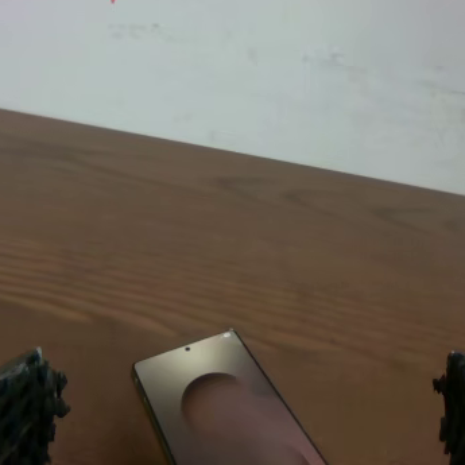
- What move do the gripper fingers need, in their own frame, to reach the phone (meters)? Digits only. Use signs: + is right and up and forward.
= (-0.022, -0.147, 0.111)
